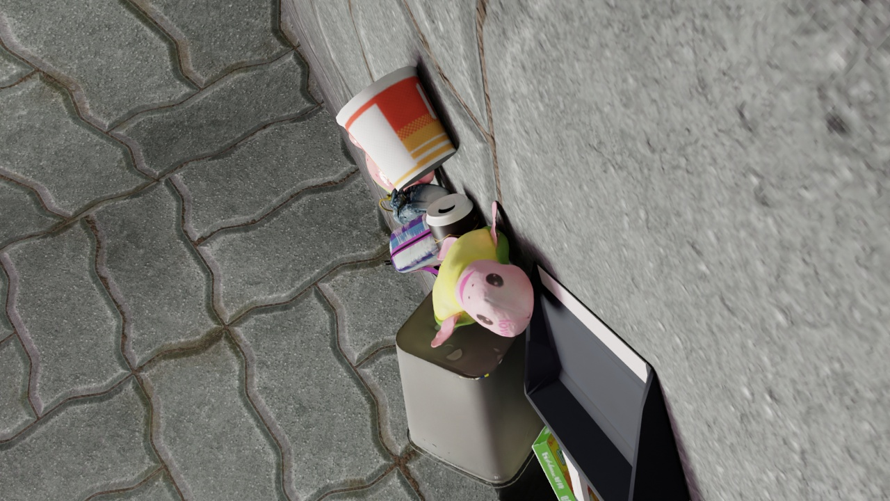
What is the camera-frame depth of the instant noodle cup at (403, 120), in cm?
84.2
